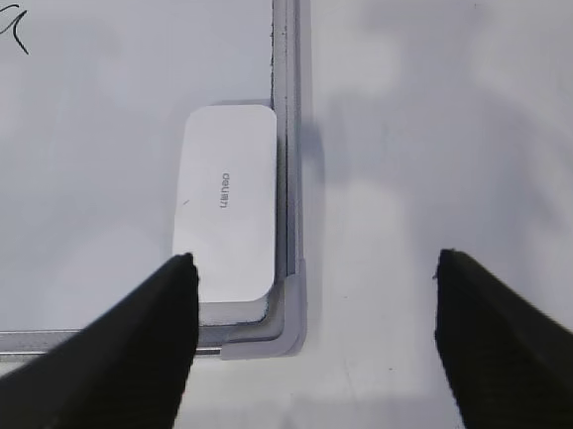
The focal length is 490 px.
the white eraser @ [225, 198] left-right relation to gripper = left
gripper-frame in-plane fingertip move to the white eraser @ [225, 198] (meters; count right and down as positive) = -0.052, 0.060
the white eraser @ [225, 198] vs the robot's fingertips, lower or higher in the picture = higher
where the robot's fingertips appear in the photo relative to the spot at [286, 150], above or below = below
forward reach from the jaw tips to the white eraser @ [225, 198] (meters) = 0.170
